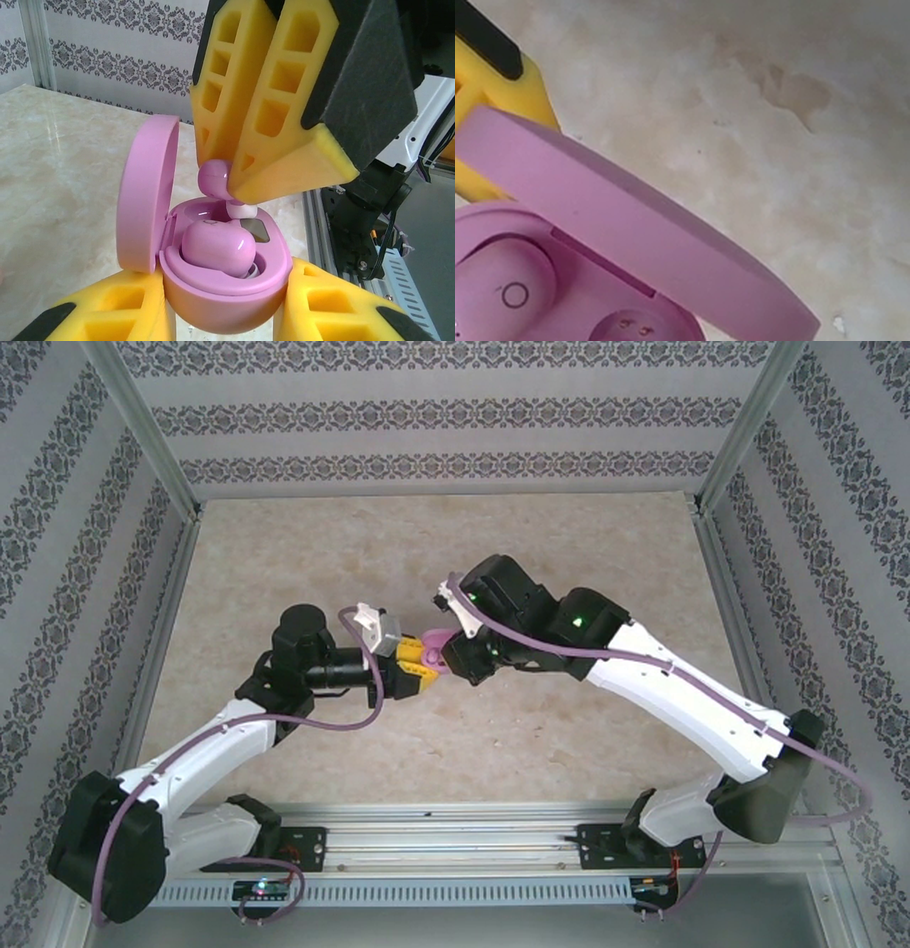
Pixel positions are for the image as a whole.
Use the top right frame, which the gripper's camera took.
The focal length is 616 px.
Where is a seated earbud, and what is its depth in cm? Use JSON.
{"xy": [490, 291], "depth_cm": 9.5}
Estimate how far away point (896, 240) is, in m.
0.325
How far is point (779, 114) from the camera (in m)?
0.348
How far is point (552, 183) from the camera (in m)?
0.074
